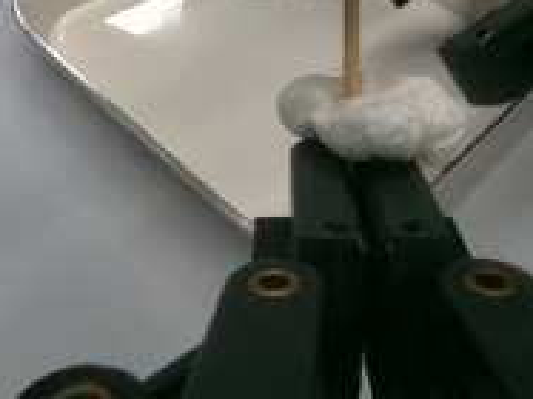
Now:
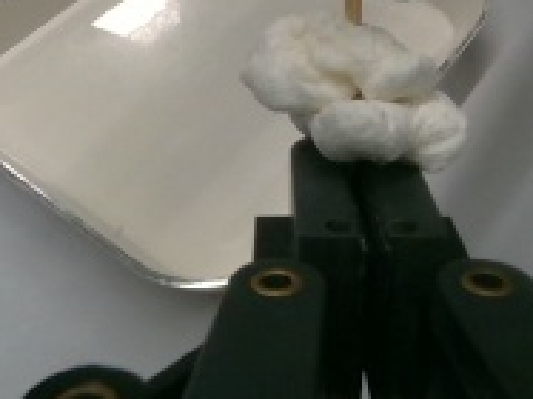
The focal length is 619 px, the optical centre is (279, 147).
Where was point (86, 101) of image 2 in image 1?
[171, 60]
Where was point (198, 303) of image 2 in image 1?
hidden
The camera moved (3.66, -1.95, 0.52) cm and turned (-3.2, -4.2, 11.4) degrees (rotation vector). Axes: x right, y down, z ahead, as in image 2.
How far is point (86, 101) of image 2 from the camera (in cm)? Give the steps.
Match in image 1: (171, 60)
Lens distortion: small
With the camera's turn undone = (171, 60) rotated by (3.2, 4.2, -11.4) degrees = (198, 44)
Parallax in x = 198 - 86 = 112 px
Pixels from centre = 198 - 279 = -81 px
Depth = (focal length · move right - pixels from centre · move ahead) / parallax = (619 · 3.66 - (-81) · 0.52) / 112 = (2265.54 - (-42.12)) / 112 = 2307.66 / 112 = 20.6 cm
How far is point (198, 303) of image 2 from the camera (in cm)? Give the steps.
Match in image 1: hidden, so can't triangulate
Estimated depth ≈ 15.9 cm
